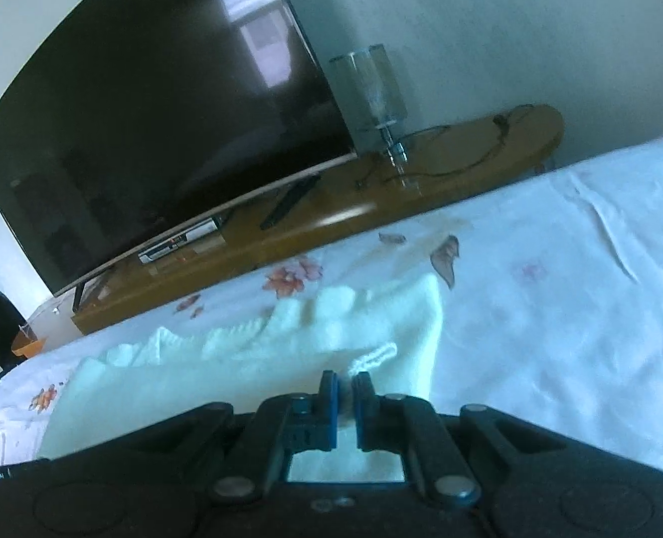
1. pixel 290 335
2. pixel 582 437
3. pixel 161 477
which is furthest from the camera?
pixel 290 335

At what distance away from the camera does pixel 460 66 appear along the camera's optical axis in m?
0.821

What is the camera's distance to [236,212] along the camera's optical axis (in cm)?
95.1

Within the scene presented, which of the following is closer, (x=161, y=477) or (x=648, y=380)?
(x=161, y=477)

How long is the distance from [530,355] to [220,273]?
27.78 inches

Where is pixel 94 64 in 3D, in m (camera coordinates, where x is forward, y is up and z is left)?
(0.664, 0.495, 0.566)

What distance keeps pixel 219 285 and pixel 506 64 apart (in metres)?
0.880

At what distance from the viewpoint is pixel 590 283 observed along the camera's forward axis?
0.198m

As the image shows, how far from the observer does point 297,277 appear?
360 mm

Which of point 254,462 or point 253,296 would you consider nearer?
point 254,462

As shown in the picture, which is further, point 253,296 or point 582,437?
point 253,296

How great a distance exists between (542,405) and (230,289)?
1.075 feet

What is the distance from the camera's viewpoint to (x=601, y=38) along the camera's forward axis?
67.3 cm

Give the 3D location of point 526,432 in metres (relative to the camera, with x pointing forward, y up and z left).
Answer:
(0.069, -0.036, -0.043)

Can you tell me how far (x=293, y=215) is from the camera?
30.63 inches

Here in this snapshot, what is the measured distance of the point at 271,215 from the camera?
792mm

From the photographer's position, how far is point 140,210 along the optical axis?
2.873 feet

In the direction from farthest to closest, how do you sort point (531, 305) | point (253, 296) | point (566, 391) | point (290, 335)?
1. point (253, 296)
2. point (290, 335)
3. point (531, 305)
4. point (566, 391)

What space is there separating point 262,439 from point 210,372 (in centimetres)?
23.0

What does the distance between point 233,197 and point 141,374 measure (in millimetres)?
580

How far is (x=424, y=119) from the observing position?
0.912 meters

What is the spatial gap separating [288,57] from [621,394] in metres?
0.739

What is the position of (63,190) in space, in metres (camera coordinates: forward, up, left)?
(0.858, 0.238, 0.763)
